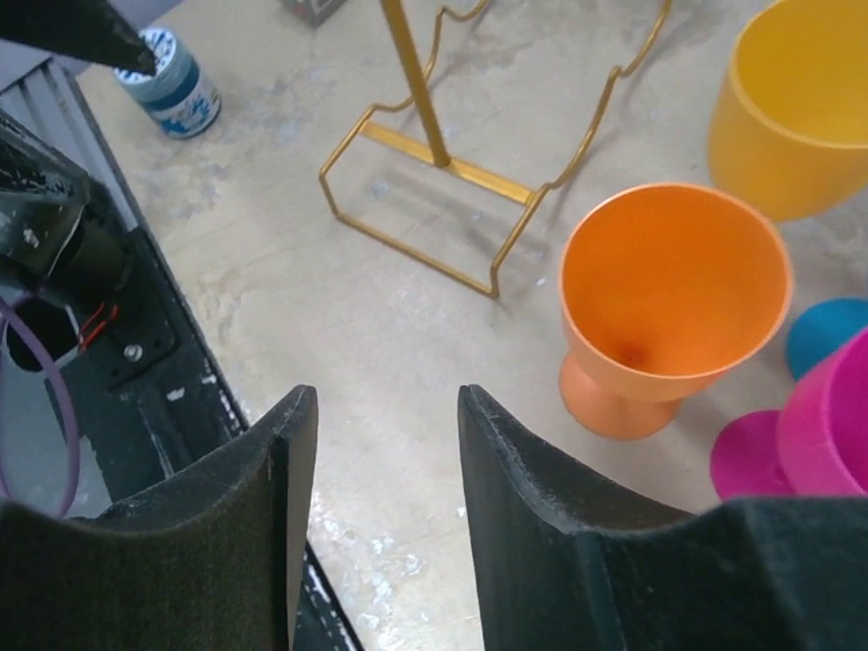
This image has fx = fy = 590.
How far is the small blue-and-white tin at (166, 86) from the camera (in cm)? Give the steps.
True span ≈ 5.9 cm
Endpoints: (144, 108), (194, 60)
Span in the image = √((194 − 144)² + (108 − 60)²) = 69 px
Depth = focal length × true span ÷ span in the image = 590 × 5.9 ÷ 69 = 50.4 cm
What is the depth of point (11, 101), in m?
0.617
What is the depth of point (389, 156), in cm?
48.0
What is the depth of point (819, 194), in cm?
25.8
